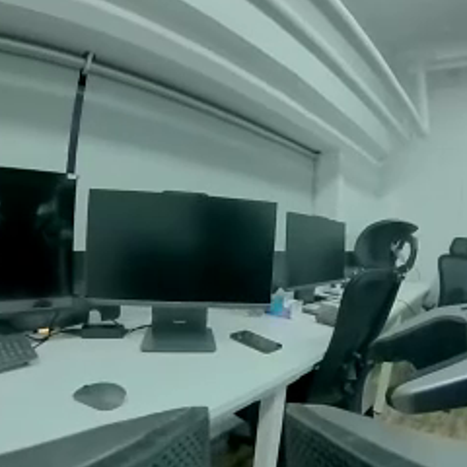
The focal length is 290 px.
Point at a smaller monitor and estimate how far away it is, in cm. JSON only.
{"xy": [314, 238], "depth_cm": 130.9}
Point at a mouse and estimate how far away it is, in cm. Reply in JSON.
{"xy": [98, 394], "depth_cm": 50.1}
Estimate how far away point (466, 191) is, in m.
2.366
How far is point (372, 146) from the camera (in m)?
2.487
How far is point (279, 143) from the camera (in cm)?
191.0
